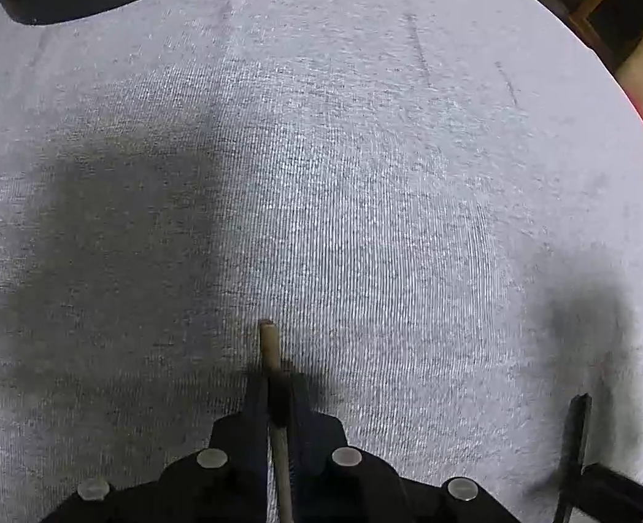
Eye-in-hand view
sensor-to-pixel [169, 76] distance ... 0.148 m.
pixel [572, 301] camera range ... 0.165 m.
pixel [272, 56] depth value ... 0.164 m.
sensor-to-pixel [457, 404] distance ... 0.134 m.
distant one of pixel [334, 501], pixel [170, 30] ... Pixel [170, 30].
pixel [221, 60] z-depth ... 0.157 m.
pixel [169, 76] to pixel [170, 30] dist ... 0.037 m.
